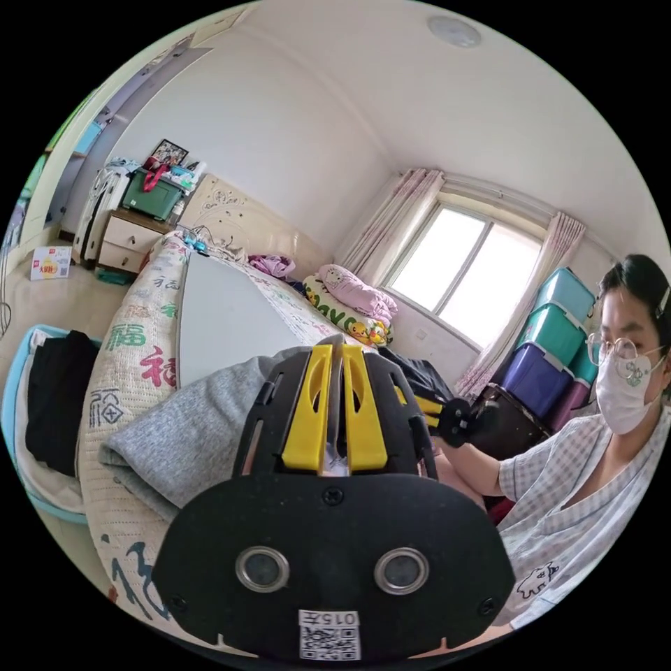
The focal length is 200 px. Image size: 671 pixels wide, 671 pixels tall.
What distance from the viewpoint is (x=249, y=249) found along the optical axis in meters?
1.90

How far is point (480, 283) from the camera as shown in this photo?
5.909 ft

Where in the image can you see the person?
(594, 454)

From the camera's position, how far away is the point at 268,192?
1684 mm

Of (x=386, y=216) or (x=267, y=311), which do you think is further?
(x=386, y=216)

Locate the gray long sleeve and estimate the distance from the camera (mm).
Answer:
(182, 419), 202 mm

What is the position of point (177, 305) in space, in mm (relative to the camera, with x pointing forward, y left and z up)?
(465, 494, 108)

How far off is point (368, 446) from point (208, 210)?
88.78 inches

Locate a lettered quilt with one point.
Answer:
(119, 363)

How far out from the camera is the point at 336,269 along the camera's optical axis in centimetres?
192.7

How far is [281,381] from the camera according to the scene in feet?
0.30

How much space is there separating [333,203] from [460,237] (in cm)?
173.3

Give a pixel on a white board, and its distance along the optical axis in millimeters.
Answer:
(217, 321), 500 millimeters

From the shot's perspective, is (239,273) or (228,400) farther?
(239,273)

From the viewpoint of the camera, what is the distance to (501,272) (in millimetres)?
1661

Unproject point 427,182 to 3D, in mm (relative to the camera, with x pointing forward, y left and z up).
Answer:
(2040, -1224, 2222)

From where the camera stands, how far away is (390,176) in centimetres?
244.2

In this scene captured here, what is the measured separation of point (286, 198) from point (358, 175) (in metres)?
1.16

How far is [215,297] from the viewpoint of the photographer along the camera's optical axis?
64.0 cm

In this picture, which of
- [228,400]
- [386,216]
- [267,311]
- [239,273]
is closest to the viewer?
[228,400]

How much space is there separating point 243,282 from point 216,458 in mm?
1112
